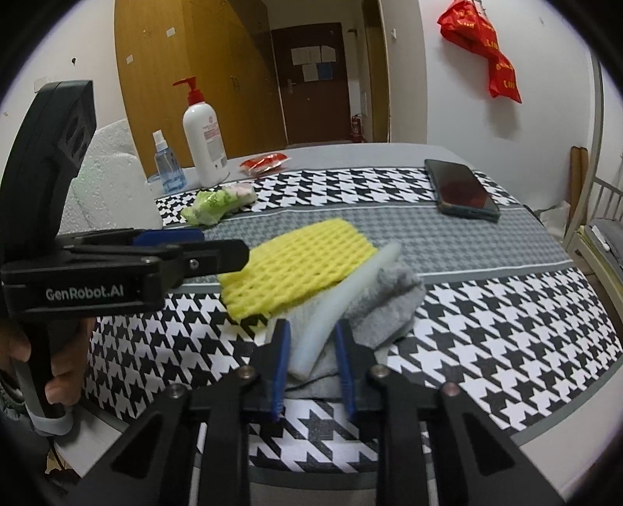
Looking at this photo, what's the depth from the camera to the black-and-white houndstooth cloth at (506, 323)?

11.9 centimetres

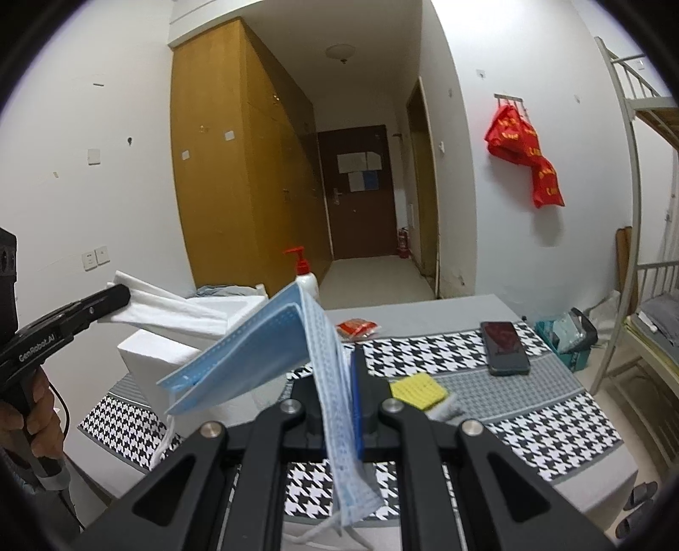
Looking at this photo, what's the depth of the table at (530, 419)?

25.2 centimetres

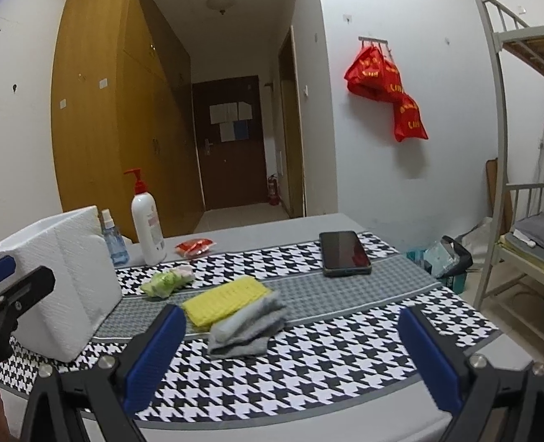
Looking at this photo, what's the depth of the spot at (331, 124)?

136.8 centimetres

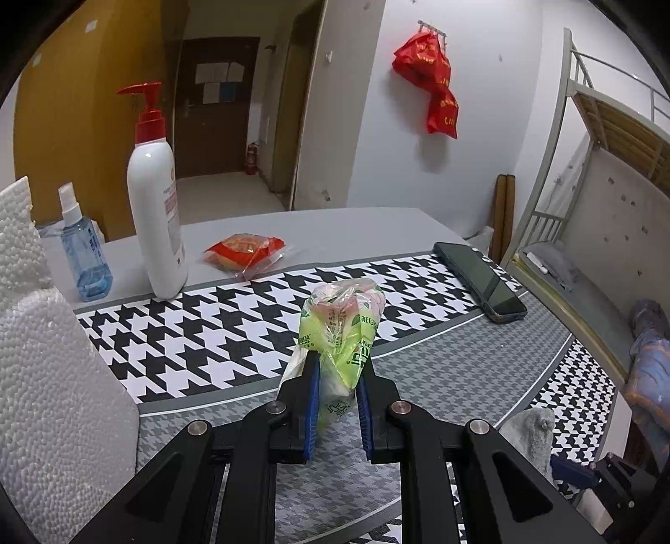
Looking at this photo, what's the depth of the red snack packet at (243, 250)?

25.3 centimetres

